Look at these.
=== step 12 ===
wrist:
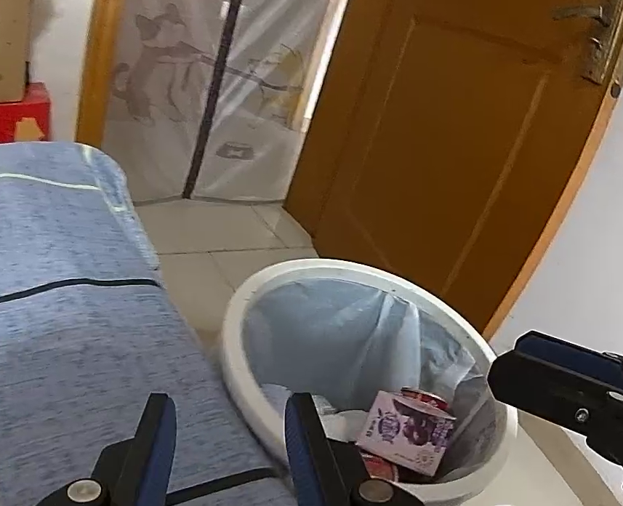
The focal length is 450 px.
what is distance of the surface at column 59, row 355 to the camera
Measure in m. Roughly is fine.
I'd say 0.22m.

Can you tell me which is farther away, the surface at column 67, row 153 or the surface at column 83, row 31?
It's the surface at column 83, row 31.

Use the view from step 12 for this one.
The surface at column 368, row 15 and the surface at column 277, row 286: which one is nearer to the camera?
The surface at column 277, row 286.

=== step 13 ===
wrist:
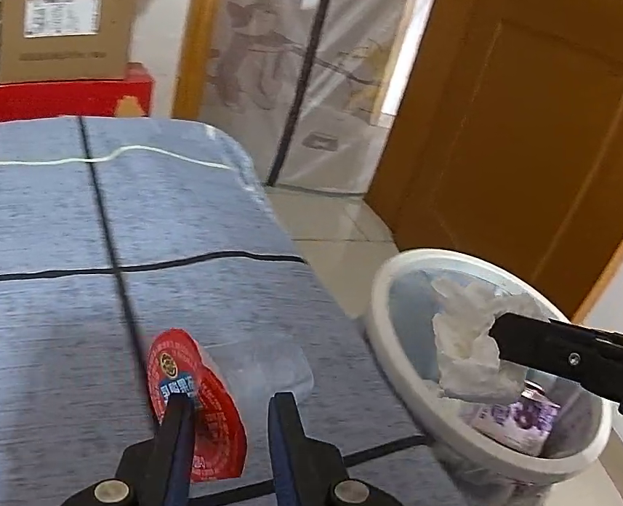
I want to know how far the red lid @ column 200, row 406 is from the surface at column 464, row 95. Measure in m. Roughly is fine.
Best guess: 1.31m.

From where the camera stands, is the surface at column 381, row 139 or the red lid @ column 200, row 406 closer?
The red lid @ column 200, row 406, by the look of it.

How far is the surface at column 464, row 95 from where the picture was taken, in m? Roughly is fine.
Roughly 1.22m.

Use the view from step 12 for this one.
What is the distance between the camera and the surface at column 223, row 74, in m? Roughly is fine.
It's roughly 1.31m from the lens.

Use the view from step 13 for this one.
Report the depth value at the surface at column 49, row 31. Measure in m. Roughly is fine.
The camera is 0.61m from the surface at column 49, row 31.

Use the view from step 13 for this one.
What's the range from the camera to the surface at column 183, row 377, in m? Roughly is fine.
The depth is 0.11m.

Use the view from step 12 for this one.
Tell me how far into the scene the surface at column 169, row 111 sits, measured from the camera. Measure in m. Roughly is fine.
Around 1.29m.

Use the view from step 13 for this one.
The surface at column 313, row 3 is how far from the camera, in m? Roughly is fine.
Roughly 1.22m.

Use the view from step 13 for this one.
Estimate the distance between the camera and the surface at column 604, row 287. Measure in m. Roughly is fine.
Its depth is about 0.71m.

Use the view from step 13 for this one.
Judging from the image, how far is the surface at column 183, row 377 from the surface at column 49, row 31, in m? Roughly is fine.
It's about 0.77m.

